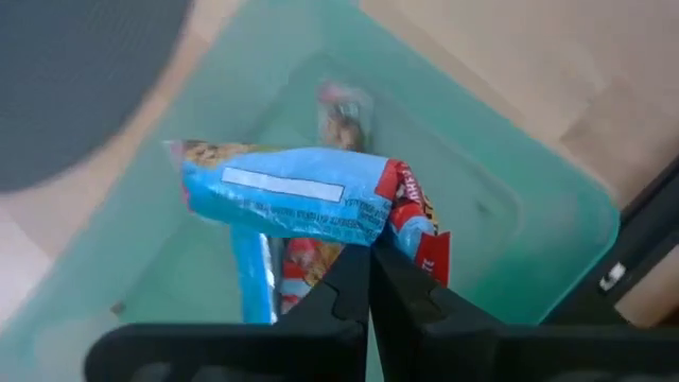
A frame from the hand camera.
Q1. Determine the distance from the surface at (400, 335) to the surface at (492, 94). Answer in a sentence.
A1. I'd say 0.179 metres.

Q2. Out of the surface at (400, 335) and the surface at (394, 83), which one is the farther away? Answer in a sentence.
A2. It's the surface at (394, 83).

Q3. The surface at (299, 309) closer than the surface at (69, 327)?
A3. yes

